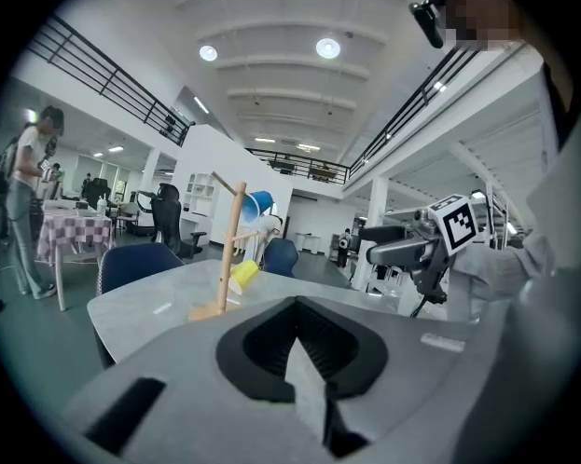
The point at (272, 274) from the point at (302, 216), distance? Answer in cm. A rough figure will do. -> approx. 512 centimeters
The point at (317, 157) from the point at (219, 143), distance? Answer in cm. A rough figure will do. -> approx. 604 centimeters
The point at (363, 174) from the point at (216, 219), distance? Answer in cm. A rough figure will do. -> approx. 404 centimeters
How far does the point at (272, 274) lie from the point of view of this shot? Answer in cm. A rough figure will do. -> approx. 73 centimeters
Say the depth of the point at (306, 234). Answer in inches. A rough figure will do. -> approx. 226 inches
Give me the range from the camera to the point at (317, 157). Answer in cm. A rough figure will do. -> approx. 787 centimeters
